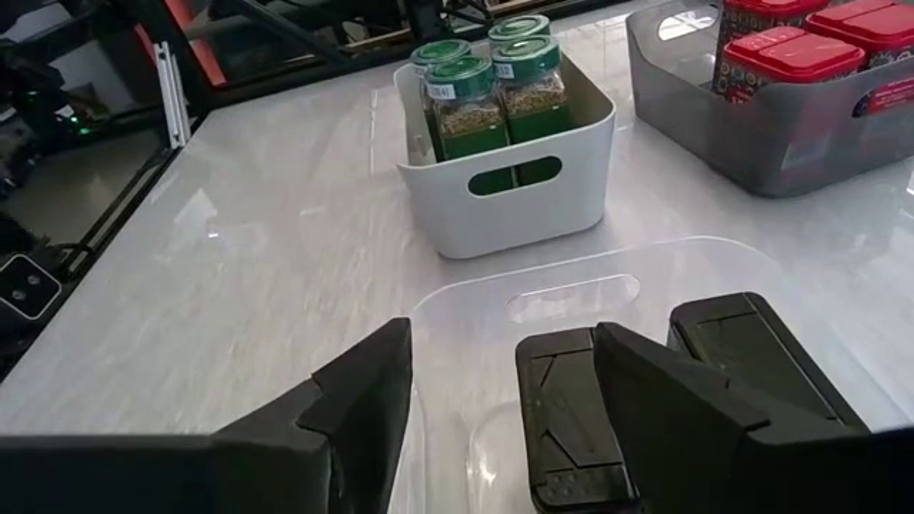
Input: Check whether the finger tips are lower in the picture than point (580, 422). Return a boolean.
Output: False.
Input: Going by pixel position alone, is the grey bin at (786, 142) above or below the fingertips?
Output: In the frame, the grey bin at (786, 142) is above the fingertips.
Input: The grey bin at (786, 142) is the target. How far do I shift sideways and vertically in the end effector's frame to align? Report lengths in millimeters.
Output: It's 186 millimeters right and 25 millimeters up in the gripper's frame.
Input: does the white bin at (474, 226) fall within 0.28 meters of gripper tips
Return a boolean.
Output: true
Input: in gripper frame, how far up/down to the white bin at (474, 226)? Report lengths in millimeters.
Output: Move 33 millimeters down.
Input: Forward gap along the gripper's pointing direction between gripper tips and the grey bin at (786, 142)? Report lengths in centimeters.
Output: The grey bin at (786, 142): 18.8 centimeters.
